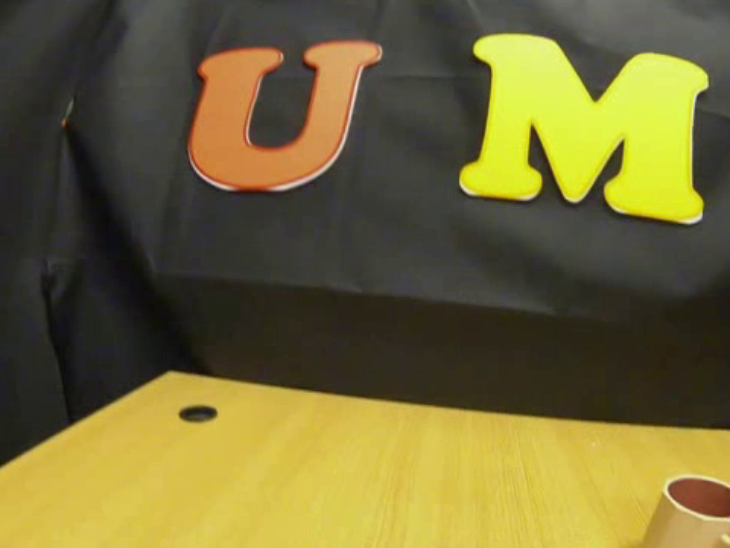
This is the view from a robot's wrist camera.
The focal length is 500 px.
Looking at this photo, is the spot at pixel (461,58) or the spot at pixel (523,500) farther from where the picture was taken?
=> the spot at pixel (461,58)
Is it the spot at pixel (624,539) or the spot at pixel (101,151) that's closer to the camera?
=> the spot at pixel (624,539)
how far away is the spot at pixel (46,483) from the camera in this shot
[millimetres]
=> approx. 381 mm
